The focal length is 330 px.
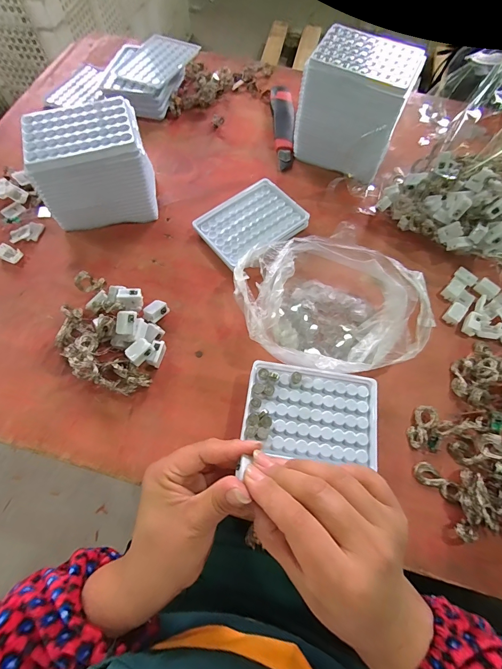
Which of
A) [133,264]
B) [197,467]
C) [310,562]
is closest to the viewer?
[310,562]

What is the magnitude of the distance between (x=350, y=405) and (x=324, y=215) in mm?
279

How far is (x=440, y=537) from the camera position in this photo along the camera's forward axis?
321 mm

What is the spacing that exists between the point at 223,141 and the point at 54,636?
59.3 centimetres

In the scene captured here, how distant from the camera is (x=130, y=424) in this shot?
0.35 metres

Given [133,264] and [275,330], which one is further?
[133,264]

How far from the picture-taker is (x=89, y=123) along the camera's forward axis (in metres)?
0.39

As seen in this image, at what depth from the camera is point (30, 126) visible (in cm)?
39.1

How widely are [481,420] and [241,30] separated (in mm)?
2165

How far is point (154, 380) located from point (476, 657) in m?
0.33

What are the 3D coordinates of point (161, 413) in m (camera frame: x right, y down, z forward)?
(-0.096, 0.084, 0.358)

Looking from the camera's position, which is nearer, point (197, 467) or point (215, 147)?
point (197, 467)

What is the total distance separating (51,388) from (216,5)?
2.22 m

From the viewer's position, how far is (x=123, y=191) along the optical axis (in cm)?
42.1

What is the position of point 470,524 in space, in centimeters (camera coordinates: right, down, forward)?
(21.0, 18.1, 31.9)

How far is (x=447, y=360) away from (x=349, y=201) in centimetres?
25.5

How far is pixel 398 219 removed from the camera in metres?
0.47

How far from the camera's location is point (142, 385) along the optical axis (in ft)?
1.19

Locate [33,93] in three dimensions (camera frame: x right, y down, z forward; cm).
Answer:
(-37.5, -41.5, 57.5)

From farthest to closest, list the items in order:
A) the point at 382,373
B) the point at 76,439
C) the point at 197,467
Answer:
the point at 382,373 > the point at 76,439 > the point at 197,467

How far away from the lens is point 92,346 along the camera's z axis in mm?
360

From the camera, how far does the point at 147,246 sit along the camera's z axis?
17.58 inches

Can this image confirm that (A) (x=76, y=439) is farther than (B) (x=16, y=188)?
No
